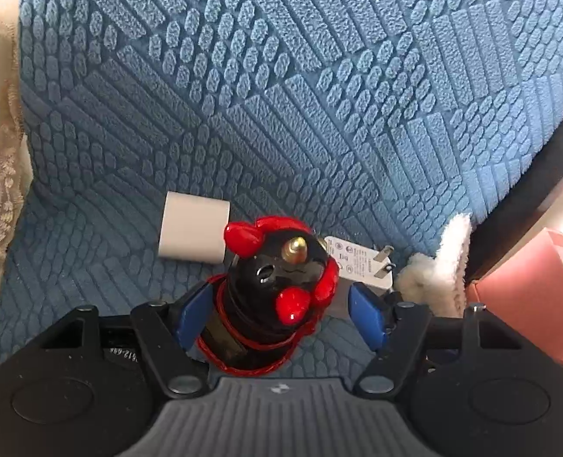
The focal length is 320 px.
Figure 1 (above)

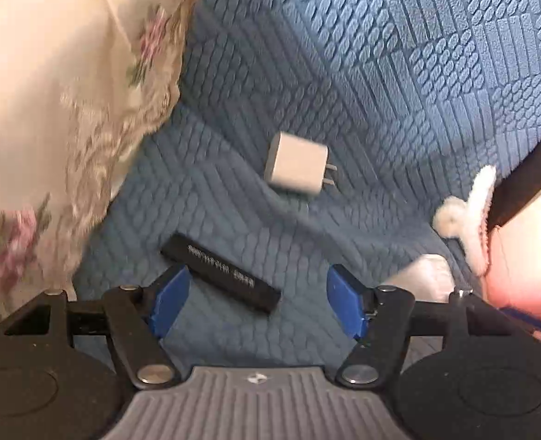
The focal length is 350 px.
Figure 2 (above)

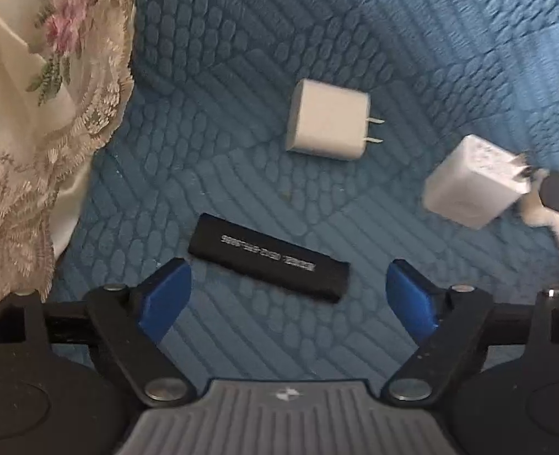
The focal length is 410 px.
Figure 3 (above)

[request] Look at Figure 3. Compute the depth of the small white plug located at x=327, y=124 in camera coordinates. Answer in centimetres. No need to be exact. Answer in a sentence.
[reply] The camera is 20 centimeters from the small white plug located at x=327, y=124.
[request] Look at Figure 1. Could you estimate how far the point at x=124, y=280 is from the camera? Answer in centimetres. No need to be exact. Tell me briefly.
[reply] About 16 centimeters from the camera.
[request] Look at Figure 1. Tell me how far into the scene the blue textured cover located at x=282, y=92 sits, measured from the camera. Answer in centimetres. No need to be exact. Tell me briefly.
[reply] About 13 centimeters from the camera.
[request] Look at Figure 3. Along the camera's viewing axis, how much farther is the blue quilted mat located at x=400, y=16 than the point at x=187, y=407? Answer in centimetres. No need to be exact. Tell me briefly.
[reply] Just about 11 centimeters.
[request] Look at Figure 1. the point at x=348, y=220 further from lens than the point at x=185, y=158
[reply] yes
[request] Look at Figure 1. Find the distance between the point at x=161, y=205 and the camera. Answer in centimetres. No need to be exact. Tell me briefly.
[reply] It's 17 centimeters away.
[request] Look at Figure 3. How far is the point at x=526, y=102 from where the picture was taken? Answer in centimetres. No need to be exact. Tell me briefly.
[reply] I'd estimate 21 centimeters.
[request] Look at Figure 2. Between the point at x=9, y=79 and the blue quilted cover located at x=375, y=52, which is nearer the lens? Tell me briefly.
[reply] The point at x=9, y=79 is the nearer one.
